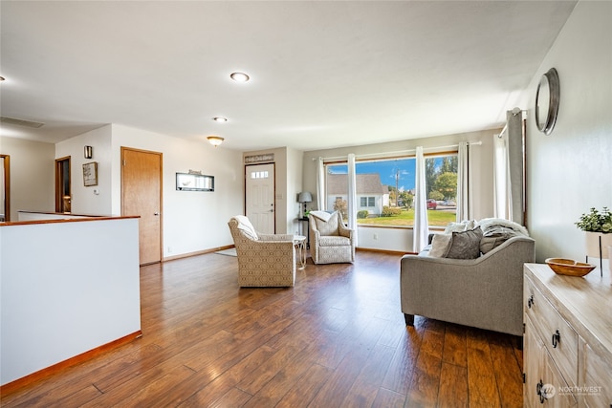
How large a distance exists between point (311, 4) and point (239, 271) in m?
2.86

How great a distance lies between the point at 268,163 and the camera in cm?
619

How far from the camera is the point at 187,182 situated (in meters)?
5.28

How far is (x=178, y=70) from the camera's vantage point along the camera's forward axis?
2412 mm

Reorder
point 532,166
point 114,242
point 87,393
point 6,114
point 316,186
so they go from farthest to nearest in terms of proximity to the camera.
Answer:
point 316,186, point 6,114, point 532,166, point 114,242, point 87,393

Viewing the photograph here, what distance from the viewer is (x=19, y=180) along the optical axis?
5.09m

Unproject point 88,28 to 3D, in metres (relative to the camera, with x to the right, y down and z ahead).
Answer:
(-1.51, -1.22, 1.83)

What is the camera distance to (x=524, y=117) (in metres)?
2.80

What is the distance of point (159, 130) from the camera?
177 inches

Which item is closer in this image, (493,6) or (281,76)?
(493,6)

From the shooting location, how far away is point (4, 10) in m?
1.65

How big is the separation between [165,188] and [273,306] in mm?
3370

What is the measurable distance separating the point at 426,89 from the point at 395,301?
2.35 meters

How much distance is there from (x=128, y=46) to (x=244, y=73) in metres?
0.91

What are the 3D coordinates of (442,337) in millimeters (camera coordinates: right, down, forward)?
(1110, 1091, 2145)

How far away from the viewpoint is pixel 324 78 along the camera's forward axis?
2596 mm

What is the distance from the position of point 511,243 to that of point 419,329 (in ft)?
3.35

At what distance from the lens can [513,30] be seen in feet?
6.17

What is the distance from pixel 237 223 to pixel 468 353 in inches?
104

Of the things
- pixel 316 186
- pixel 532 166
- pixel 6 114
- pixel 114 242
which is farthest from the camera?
pixel 316 186

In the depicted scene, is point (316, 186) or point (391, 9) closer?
point (391, 9)

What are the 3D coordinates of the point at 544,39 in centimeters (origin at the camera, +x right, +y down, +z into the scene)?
(179, -124, 198)

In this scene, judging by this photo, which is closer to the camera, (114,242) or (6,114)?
(114,242)
